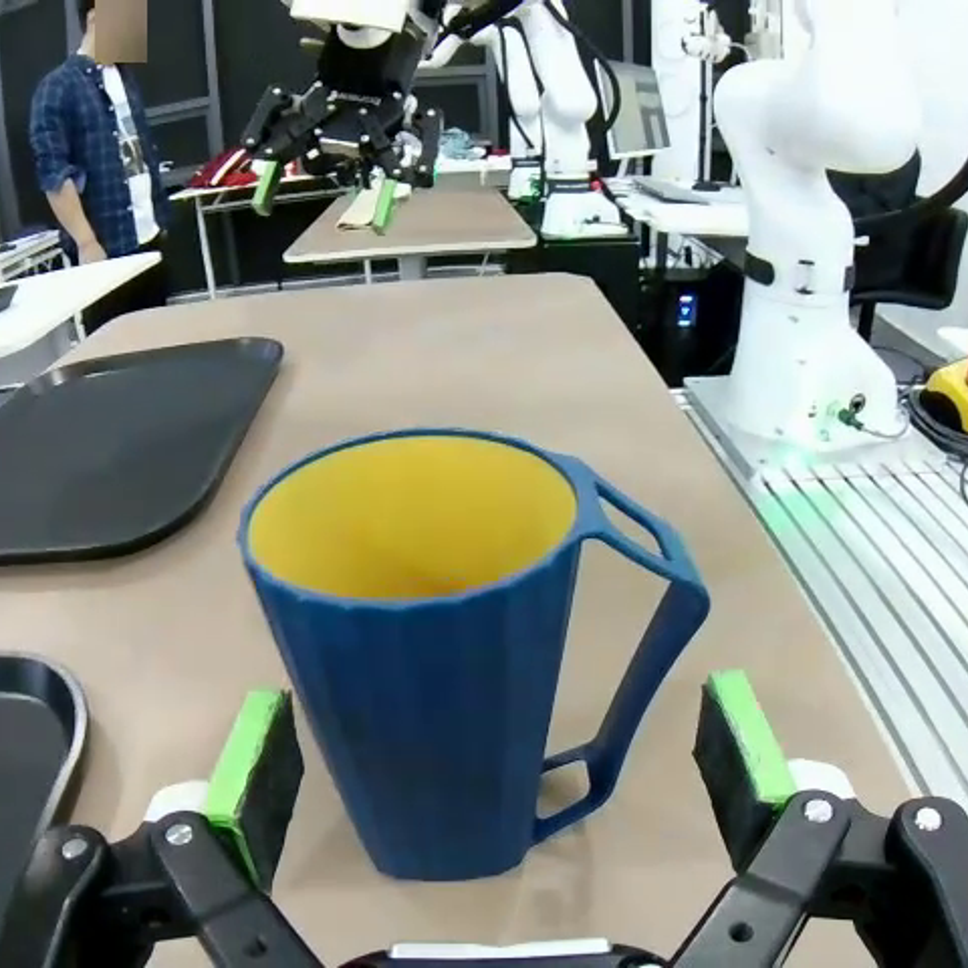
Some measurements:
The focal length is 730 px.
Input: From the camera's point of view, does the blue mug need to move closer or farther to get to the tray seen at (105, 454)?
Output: Farther.
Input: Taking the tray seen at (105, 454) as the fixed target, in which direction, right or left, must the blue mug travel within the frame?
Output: Left.
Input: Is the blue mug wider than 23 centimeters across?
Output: No.
